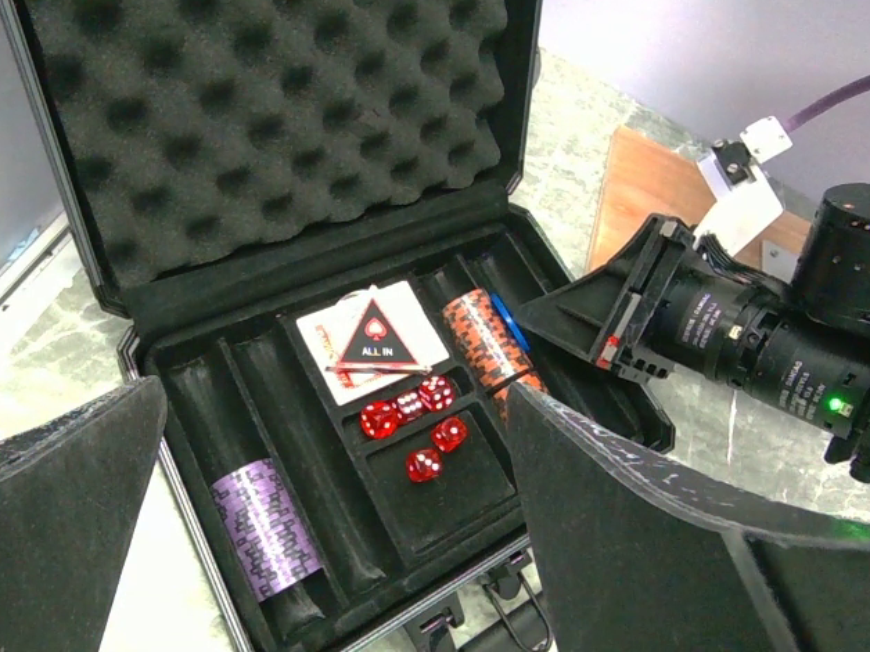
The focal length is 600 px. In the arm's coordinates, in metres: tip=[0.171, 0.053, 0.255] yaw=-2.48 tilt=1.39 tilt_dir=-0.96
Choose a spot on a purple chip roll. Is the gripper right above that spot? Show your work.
Purple chip roll: at (258, 514)
Where the gripper would land: (241, 527)
Error right in the picture ~ 0.009 m
Error up in the picture ~ 0.006 m
Picture right, in the arm's axes = (cos(yaw), sin(yaw)) = (cos(-2.48), sin(-2.48)) = (-0.789, -0.614)
Picture up, in the arm's axes = (-sin(yaw), cos(yaw)) = (0.614, -0.789)
Move = error right * picture right + error up * picture up = 0.009 * (-0.789, -0.614) + 0.006 * (0.614, -0.789) = (-0.003, -0.010) m
Target = tip + move = (0.171, 0.053) + (-0.003, -0.010) = (0.168, 0.043) m
Distance to move = sqrt((-0.003)**2 + (-0.010)**2) = 0.010 m
Lined up (within 0.02 m)? 0.010 < 0.02, so yes
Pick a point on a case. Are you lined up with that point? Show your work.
Case: at (283, 125)
Where the gripper would land: (241, 527)
Error right in the picture ~ -0.007 m, ignoring height (the point only appears right of the landing spot because of the viewpoint)
Error up in the picture ~ 0.219 m
Picture right, in the arm's axes = (cos(yaw), sin(yaw)) = (cos(-2.48), sin(-2.48)) = (-0.789, -0.614)
Picture up, in the arm's axes = (-sin(yaw), cos(yaw)) = (0.614, -0.789)
Move = error right * picture right + error up * picture up = -0.007 * (-0.789, -0.614) + 0.219 * (0.614, -0.789) = (0.140, -0.168) m
Target = tip + move = (0.171, 0.053) + (0.140, -0.168) = (0.311, -0.115) m
Distance to move = sqrt(0.140**2 + (-0.168)**2) = 0.219 m
Lined up (within 0.02 m)? 0.219 >= 0.02, so no
